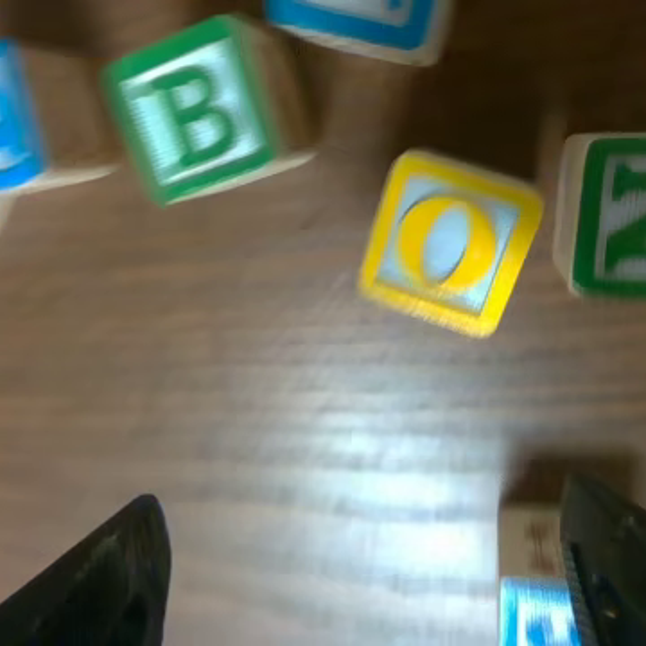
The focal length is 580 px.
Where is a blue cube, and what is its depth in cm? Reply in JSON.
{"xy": [393, 29], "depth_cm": 10.6}
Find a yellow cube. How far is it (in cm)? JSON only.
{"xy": [462, 214], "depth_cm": 11.3}
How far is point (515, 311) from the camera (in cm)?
14.7
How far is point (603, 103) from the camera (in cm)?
12.8
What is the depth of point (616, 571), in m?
0.075
